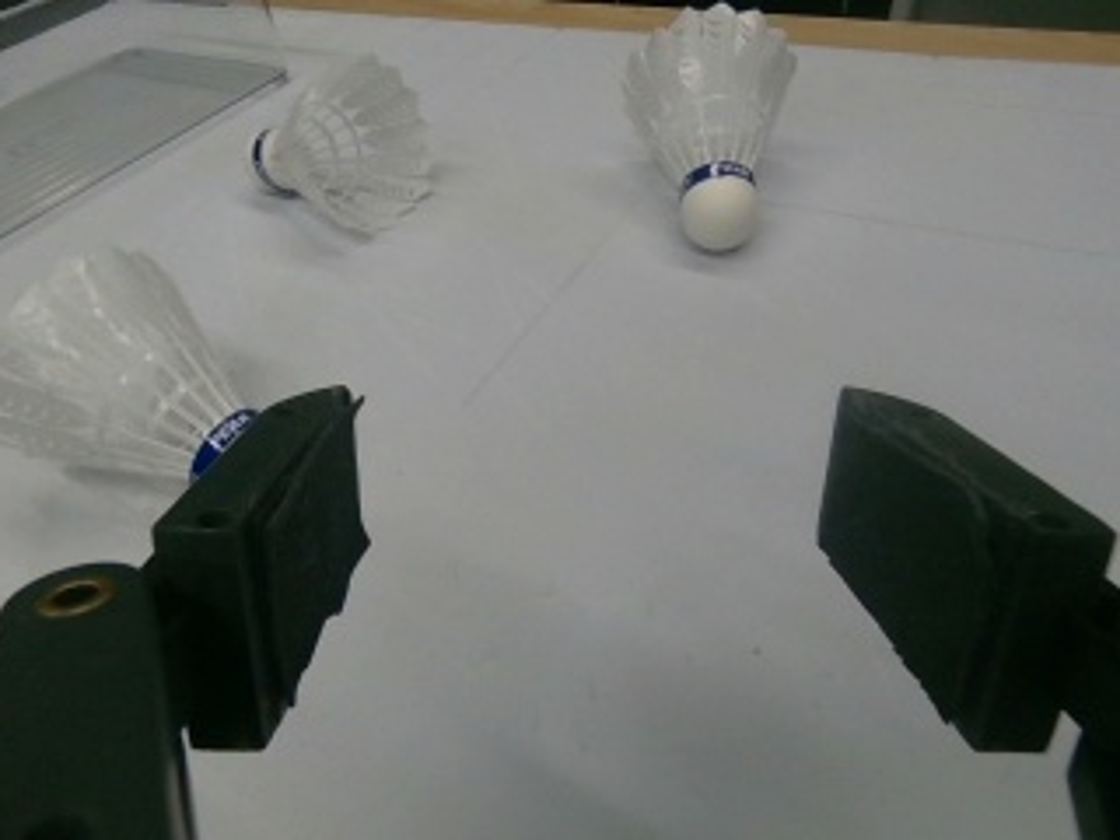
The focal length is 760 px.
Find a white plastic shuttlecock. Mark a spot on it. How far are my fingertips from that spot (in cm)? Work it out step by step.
Where the fingertips would meet: pixel (591, 464), depth ~ 11.2 cm
White plastic shuttlecock: pixel (708, 71), depth ~ 25.7 cm
Ahead = object depth - fingertip depth = 25.7 - 11.2 = 14.5 cm
Right of the fingertips ~ 5.2 cm
Down from the fingertips ~ -12.5 cm
Distance = sqrt(ahead**2 + right**2 + down**2) = sqrt(14.5**2 + 5.2**2 + (-12.5)**2) = 19.8 cm
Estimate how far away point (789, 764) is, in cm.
14.4
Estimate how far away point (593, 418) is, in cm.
21.3
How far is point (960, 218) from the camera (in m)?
0.264
